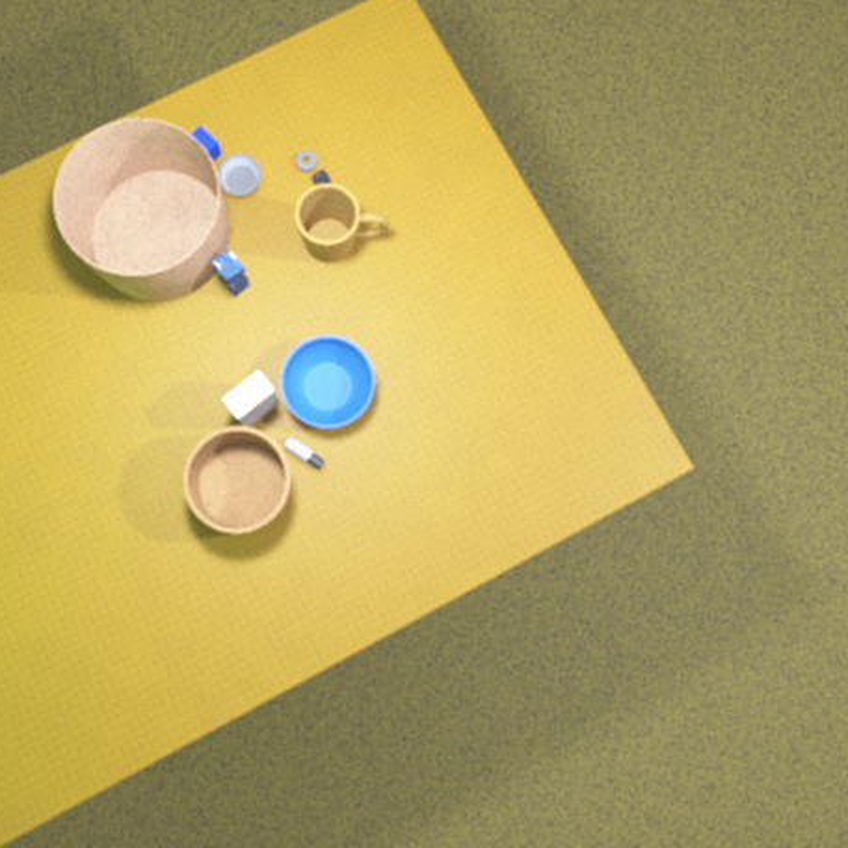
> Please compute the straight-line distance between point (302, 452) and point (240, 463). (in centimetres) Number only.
7.5
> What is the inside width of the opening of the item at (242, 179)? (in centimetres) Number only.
4.7
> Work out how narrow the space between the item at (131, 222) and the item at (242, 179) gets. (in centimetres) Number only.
0.9
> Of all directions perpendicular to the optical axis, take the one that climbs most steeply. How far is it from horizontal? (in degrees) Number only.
10
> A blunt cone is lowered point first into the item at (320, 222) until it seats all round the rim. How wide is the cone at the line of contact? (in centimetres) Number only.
6.7
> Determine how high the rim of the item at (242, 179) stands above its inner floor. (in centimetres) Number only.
1.6
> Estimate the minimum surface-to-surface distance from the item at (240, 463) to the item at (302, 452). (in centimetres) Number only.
0.9
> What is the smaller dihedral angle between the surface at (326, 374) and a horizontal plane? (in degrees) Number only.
1
